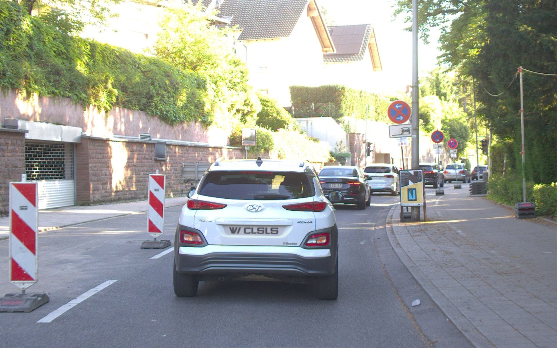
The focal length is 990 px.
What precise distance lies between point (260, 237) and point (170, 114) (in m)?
33.8

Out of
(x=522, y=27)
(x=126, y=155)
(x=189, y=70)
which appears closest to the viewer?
(x=522, y=27)

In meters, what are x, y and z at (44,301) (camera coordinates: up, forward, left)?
(-1.34, 10.27, 2.39)

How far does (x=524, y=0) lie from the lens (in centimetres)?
2601

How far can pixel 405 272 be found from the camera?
550 inches

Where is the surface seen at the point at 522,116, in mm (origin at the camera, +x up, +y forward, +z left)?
(1517, 28233, -6981)

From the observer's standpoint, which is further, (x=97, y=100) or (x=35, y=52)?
(x=97, y=100)

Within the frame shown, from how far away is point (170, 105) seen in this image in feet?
142

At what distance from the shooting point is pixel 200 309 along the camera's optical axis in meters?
10.4

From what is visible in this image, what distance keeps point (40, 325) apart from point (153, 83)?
105 feet

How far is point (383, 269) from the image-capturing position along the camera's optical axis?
1478 cm

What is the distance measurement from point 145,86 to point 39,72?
10698mm

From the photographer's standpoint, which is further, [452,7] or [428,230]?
[452,7]

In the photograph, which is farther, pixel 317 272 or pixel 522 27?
pixel 522 27

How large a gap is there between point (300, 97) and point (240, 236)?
69.0m

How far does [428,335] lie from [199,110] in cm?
3915

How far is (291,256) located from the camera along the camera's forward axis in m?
10.1

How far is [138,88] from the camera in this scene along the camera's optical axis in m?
39.4

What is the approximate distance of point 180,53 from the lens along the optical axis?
50974 millimetres

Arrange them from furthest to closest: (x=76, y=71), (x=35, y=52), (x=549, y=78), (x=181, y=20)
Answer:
(x=181, y=20) > (x=76, y=71) > (x=35, y=52) > (x=549, y=78)

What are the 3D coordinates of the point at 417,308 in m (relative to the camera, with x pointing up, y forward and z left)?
(-1.47, 10.63, -1.50)

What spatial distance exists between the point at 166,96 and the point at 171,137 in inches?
81.9

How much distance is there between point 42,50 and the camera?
30.9 meters
